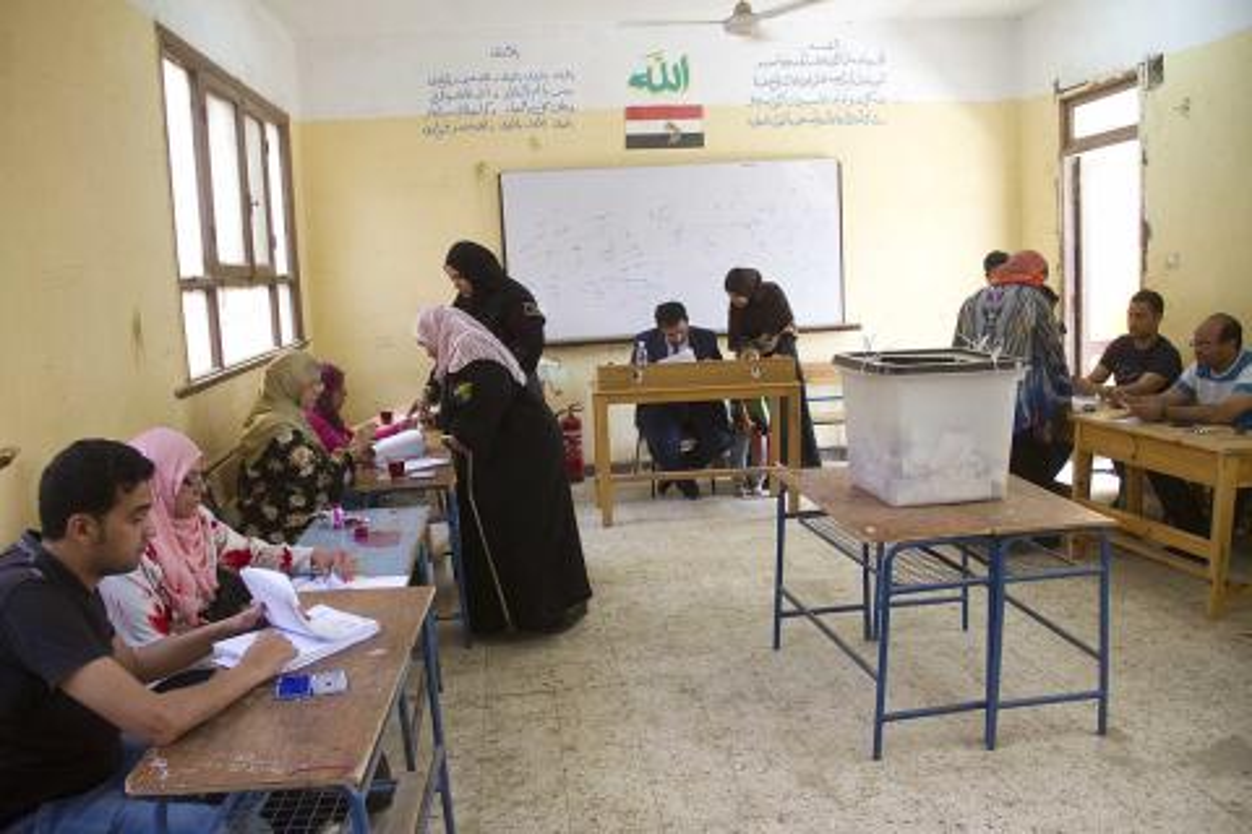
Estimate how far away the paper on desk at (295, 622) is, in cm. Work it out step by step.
Edge pixels: (220, 641), (367, 640)
Real span ~ 26.8 cm
Span in the image = sqrt((367 - 220)**2 + (641 - 640)**2) = 147 px
Focal length ~ 1070 px
Depth = focal length * real span / span in the image = 1070 * 26.8 / 147 = 195.1 cm
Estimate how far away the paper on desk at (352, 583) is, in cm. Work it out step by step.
Edge pixels: (294, 583), (410, 580)
Real span ~ 26.7 cm
Span in the image = sqrt((410 - 294)**2 + (583 - 580)**2) = 116 px
Depth = focal length * real span / span in the image = 1070 * 26.7 / 116 = 246.3 cm
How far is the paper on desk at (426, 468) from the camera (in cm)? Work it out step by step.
Edge pixels: (405, 468), (452, 464)
Real span ~ 16.7 cm
Span in the image = sqrt((452 - 405)**2 + (468 - 464)**2) = 47 px
Depth = focal length * real span / span in the image = 1070 * 16.7 / 47 = 380.2 cm
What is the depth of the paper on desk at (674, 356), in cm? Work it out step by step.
Edge pixels: (658, 360), (697, 359)
Real span ~ 21.9 cm
Span in the image = sqrt((697 - 658)**2 + (360 - 359)**2) = 39 px
Depth = focal length * real span / span in the image = 1070 * 21.9 / 39 = 600.8 cm
